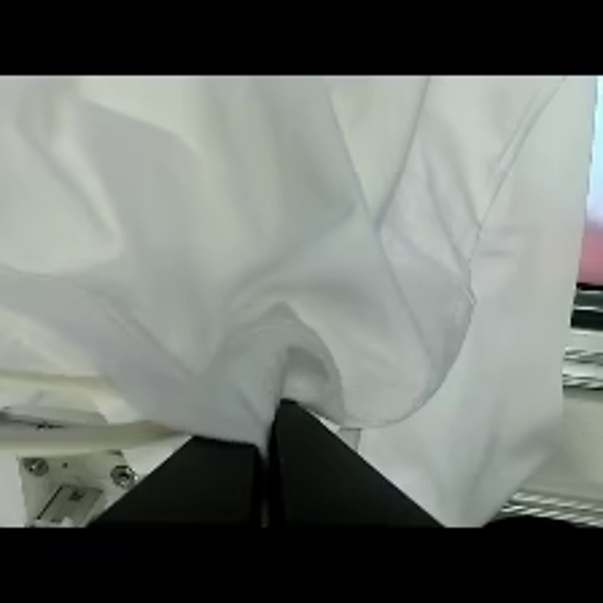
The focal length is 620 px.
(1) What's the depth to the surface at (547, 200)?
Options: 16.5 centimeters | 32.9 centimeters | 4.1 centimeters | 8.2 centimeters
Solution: 32.9 centimeters
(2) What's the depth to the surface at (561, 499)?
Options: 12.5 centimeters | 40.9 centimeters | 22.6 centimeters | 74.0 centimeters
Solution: 40.9 centimeters
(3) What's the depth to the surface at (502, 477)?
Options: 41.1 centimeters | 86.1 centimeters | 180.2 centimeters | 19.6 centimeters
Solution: 41.1 centimeters
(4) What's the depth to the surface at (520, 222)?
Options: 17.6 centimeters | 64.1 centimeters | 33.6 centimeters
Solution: 33.6 centimeters
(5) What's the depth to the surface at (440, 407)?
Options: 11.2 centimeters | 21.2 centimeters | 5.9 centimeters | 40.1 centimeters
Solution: 40.1 centimeters
